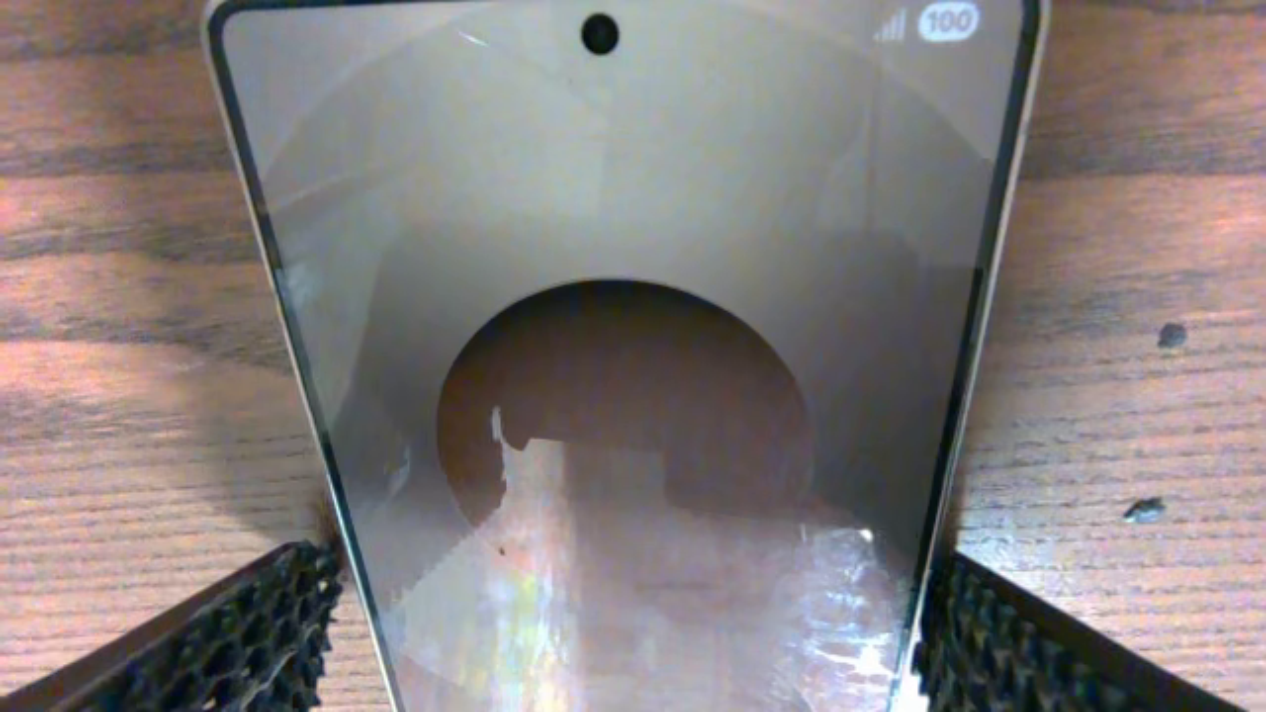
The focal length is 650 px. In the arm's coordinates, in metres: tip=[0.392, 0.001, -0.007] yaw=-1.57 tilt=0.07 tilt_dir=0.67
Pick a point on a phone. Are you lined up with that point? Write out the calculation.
Phone: at (633, 396)
Spot straight below the gripper: (632, 583)
Offset right in the picture ≈ 0.000 m
Offset up in the picture ≈ 0.031 m
Picture right, in the arm's axes = (cos(yaw), sin(yaw)) = (cos(-1.57), sin(-1.57)) = (0.001, -1.000)
Picture up, in the arm's axes = (-sin(yaw), cos(yaw)) = (1.000, 0.001)
Move = offset right × picture right + offset up × picture up = 0.000 × (0.001, -1.000) + 0.031 × (1.000, 0.001) = (0.031, 0.000) m
New position = tip + move = (0.392, 0.001) + (0.031, 0.000) = (0.423, 0.001) m
Length of the move = √(0.031² + 0.000²) = 0.031 m
Lined up (within 0.02 m)? 0.031 ≥ 0.02, so no
